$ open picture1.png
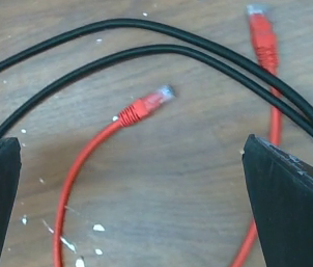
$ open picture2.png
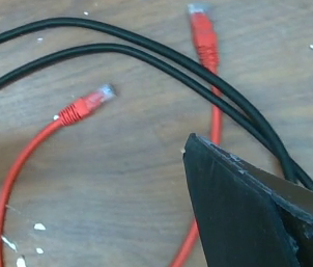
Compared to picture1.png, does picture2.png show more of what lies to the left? no
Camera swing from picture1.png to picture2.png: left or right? right
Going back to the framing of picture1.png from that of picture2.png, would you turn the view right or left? left
